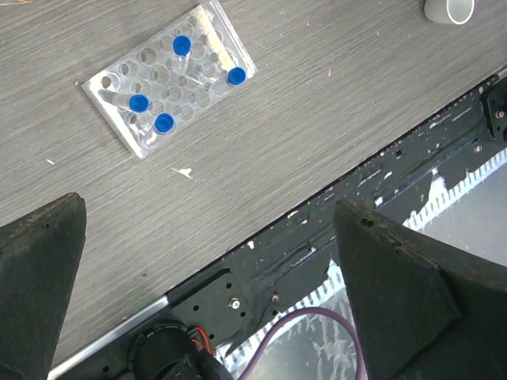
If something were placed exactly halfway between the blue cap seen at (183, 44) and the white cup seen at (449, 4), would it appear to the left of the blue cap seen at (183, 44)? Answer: no
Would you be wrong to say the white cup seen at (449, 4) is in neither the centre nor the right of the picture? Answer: yes
